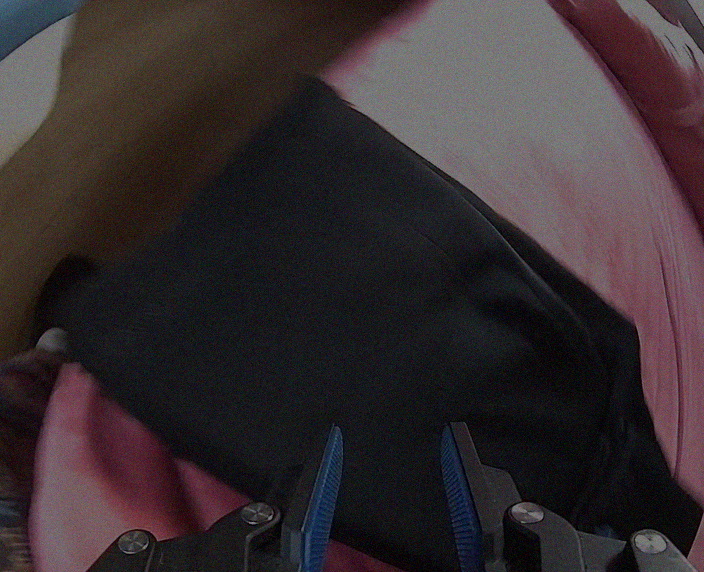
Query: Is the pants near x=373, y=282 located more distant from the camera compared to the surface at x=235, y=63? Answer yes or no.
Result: No.
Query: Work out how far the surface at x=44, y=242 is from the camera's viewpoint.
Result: 49.2 cm.
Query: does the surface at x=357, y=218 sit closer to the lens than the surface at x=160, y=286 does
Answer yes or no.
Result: No.
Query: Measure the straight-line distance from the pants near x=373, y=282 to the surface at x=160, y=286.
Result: 9.7 cm.
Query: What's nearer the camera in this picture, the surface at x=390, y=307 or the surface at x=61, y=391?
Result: The surface at x=61, y=391.
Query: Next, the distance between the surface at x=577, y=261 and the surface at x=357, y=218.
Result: 22.8 cm.
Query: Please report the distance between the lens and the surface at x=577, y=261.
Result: 32.6 cm.
